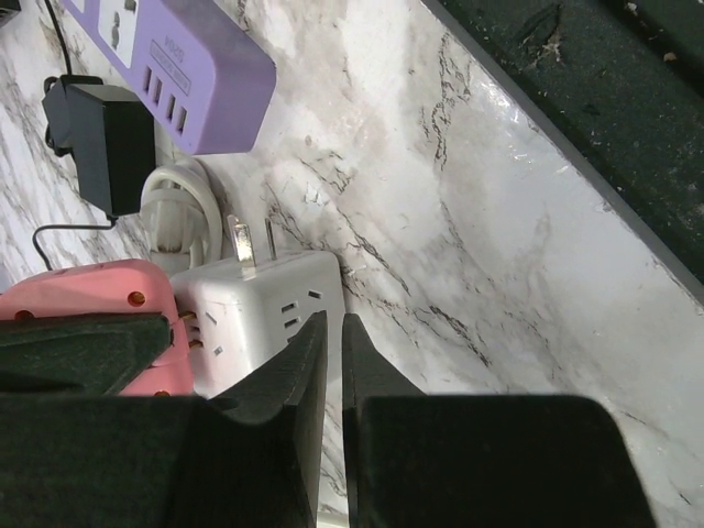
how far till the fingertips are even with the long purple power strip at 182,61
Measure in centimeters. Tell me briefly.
9.9 cm or so.
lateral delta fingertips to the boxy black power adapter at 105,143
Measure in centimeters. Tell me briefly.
13.9 cm left, more or less.
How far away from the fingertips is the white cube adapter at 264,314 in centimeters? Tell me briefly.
I'd put it at 2.7 cm.
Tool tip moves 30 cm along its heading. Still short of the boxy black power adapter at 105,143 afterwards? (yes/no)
No
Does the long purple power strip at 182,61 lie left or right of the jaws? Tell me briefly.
It's left for the long purple power strip at 182,61.
